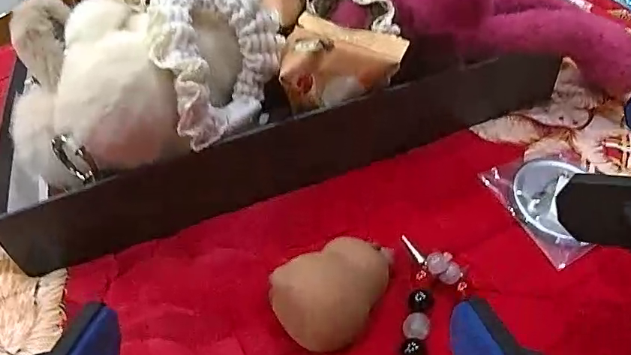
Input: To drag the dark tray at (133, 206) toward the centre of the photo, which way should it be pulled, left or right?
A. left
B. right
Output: B
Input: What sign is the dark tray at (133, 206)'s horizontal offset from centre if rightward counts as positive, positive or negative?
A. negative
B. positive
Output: A
